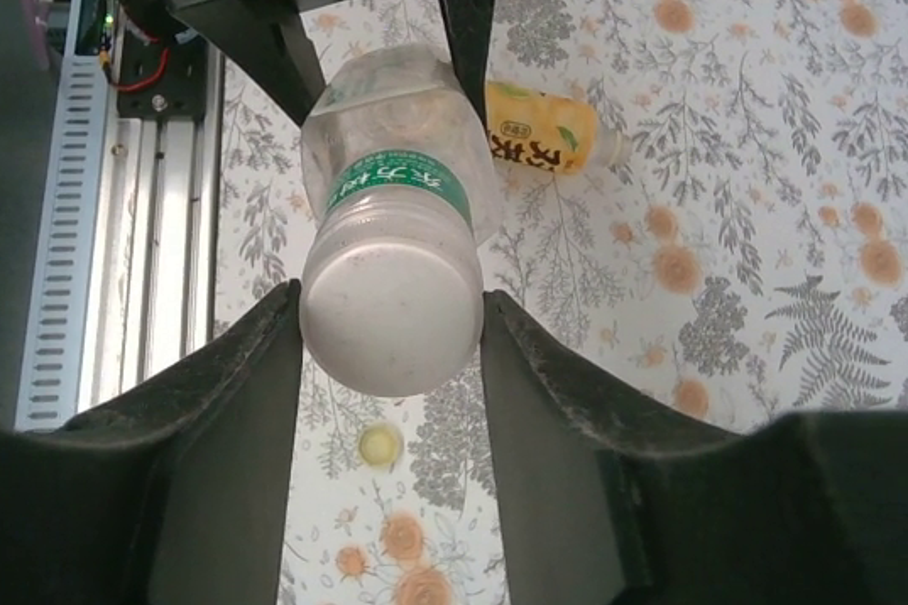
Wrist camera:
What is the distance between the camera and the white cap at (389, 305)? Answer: about 0.136 m
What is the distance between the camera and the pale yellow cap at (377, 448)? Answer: about 0.485 m
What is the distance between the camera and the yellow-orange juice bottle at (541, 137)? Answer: about 0.526 m
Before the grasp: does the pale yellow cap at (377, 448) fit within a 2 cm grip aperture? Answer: no
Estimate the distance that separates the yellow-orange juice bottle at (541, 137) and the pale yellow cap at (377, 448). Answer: about 0.268 m
